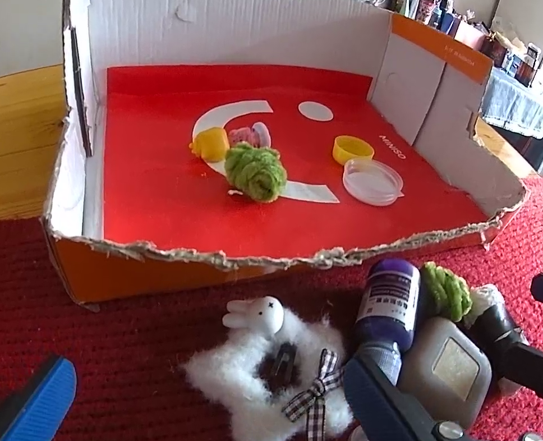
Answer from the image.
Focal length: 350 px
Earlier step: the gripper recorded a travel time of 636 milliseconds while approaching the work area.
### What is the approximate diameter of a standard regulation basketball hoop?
About 46 centimetres (18 inches)

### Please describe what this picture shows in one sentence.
An open cardboard box with a red interior holds a few small items, while a fluffy white object with a bunny head, a purple bottle and other small items lie in front of it on a red textured cloth.

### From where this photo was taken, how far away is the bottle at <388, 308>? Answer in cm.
That's 13.4 cm.

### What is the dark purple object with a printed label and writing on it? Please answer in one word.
Bottle

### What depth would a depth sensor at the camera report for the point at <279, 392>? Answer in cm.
Around 11.1 cm.

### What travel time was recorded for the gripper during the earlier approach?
The recorded travel time was 636 milliseconds.

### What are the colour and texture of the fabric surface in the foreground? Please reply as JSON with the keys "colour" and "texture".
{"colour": "red", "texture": "ribbed"}

